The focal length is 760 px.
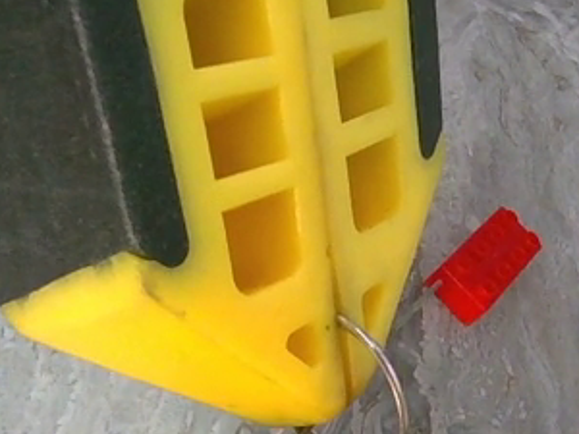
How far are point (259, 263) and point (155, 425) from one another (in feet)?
0.726

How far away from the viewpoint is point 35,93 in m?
0.071

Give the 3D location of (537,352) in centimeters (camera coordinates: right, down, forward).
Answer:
(12.9, 7.0, 37.6)

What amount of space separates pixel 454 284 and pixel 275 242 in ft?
0.938

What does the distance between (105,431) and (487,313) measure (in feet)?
0.645

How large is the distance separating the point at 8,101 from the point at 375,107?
1.71 inches

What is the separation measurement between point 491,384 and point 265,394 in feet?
0.957

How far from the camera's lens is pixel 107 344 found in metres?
0.082

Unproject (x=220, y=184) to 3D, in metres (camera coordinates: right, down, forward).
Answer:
(-0.006, -0.003, 0.076)

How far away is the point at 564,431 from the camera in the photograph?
0.355 m

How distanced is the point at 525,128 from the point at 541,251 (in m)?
0.094

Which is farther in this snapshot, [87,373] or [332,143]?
[87,373]

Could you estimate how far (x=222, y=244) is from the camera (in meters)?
0.076

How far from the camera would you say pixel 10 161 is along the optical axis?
0.079 m

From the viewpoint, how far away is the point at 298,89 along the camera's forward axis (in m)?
0.083

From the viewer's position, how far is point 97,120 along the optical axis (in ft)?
0.218

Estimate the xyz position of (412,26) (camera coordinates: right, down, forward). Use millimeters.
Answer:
(16, -25, 99)

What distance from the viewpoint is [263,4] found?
80mm

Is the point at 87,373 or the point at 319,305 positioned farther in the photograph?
the point at 87,373

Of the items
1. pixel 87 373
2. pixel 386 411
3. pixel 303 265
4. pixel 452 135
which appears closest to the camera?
pixel 303 265

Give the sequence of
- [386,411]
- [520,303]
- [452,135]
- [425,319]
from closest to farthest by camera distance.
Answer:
[386,411] → [425,319] → [520,303] → [452,135]

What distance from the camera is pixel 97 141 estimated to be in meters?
0.067

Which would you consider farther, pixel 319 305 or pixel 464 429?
pixel 464 429
